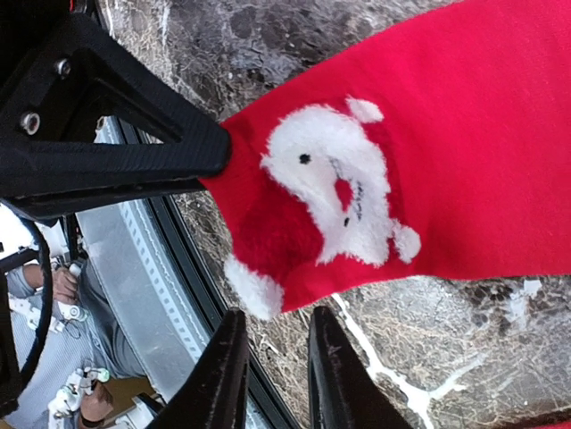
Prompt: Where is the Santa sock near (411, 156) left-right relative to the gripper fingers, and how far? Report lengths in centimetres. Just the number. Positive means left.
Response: -3.9

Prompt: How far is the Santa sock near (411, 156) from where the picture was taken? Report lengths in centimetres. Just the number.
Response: 8.4

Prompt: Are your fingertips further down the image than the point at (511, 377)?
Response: no

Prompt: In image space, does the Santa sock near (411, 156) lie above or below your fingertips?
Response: above

